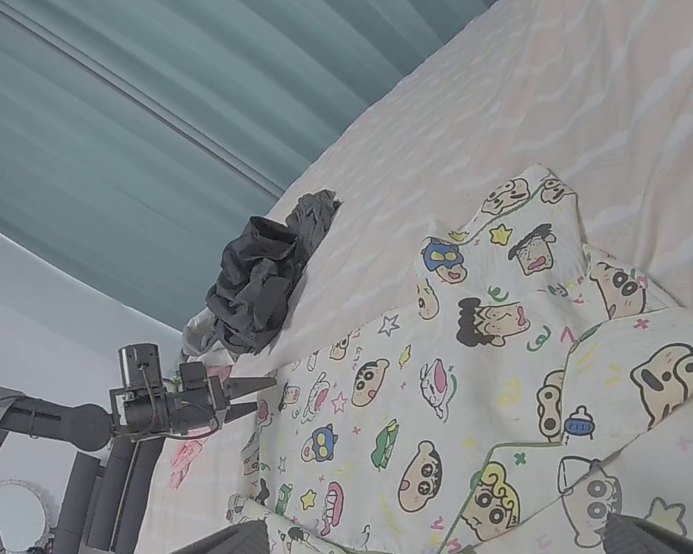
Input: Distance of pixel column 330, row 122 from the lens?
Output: About 1.555 m.
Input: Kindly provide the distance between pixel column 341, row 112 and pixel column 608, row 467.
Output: I get 1.601 m.
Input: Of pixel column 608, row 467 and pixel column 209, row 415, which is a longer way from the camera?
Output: Pixel column 209, row 415, it's more distant.
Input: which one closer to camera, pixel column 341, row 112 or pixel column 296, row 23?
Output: Should be pixel column 296, row 23.
